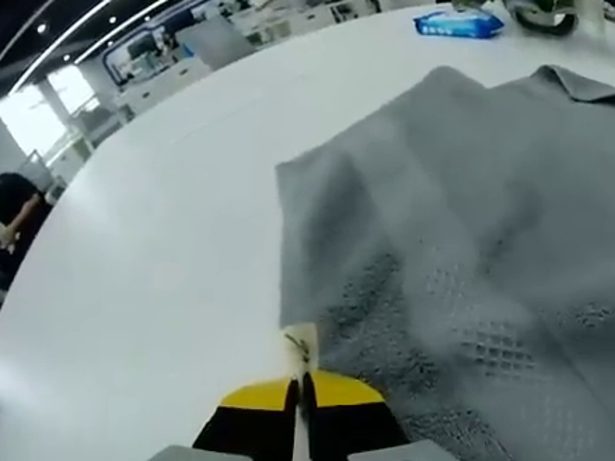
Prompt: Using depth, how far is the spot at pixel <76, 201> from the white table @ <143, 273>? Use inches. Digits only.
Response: 17.9

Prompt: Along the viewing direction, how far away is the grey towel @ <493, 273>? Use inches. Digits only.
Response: 4.5

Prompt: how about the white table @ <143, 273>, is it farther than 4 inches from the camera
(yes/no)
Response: Yes

